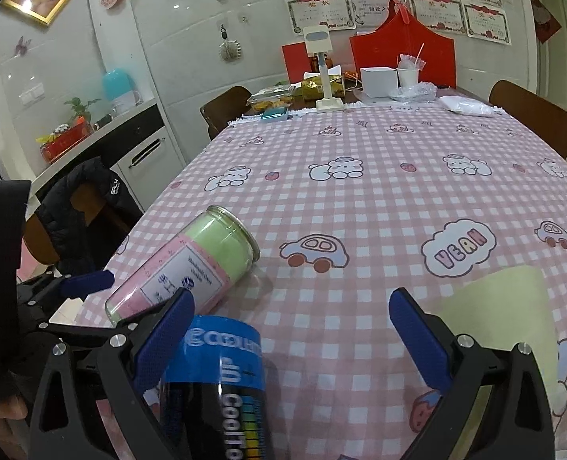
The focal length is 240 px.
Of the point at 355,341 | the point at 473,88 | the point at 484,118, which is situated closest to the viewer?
the point at 355,341

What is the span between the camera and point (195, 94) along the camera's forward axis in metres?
1.105

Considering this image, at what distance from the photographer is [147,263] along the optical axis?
6.69 inches

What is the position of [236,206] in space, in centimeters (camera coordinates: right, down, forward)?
(-6.3, -3.1, 32.2)

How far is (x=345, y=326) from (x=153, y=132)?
139.8cm

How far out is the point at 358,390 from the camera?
132 millimetres

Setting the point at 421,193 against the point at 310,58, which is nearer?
the point at 421,193

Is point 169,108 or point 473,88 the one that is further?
point 169,108

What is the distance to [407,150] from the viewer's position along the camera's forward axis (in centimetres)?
34.3

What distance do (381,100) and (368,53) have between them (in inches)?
12.64

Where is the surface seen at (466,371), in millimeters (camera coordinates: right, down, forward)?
(57, 45, 50)

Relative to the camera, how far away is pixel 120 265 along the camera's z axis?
0.285m

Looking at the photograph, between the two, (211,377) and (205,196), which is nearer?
(211,377)

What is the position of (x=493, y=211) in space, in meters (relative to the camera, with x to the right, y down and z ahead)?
(0.246, -0.019, 0.208)

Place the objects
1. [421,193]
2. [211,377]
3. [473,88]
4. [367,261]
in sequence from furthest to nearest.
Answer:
[473,88]
[421,193]
[367,261]
[211,377]

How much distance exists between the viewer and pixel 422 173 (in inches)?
11.36

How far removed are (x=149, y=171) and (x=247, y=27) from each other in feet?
2.931

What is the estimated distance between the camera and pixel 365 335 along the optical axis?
16.2 centimetres

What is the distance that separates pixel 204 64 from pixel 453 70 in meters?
1.139

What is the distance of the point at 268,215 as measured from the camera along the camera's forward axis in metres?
0.294

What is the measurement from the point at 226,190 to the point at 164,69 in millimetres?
1194

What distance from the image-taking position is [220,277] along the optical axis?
17.9 cm

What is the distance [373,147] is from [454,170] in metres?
0.141
